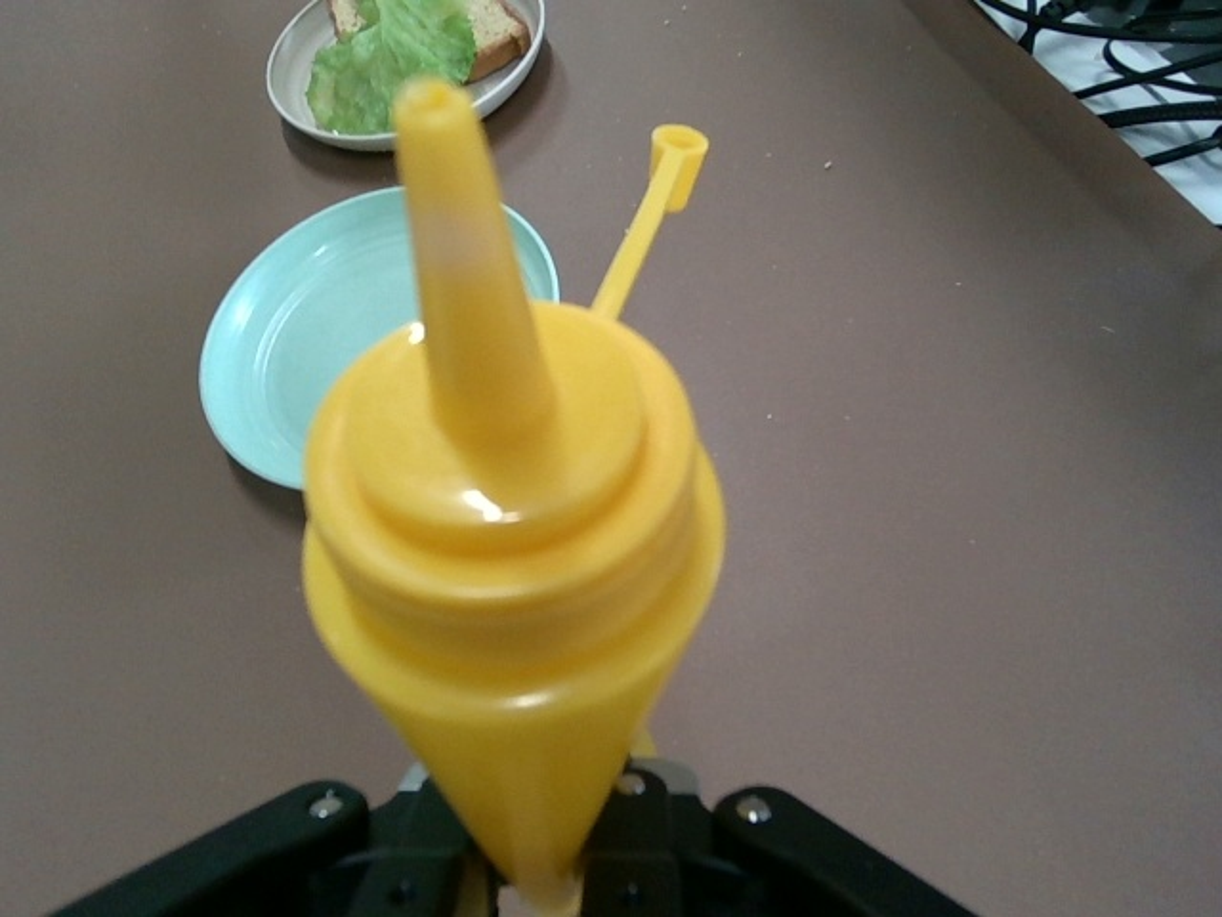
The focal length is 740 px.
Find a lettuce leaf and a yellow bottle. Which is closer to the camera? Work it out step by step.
Lettuce leaf: pixel (409, 39), depth ≈ 48.0 cm
Yellow bottle: pixel (516, 533), depth ≈ 6.2 cm
Compare the depths: 6.2 < 48.0
Closer: yellow bottle
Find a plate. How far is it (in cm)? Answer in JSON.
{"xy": [329, 287], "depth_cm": 43.8}
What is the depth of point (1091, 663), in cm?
29.7
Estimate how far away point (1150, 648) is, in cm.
29.6
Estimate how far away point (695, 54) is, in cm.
49.6
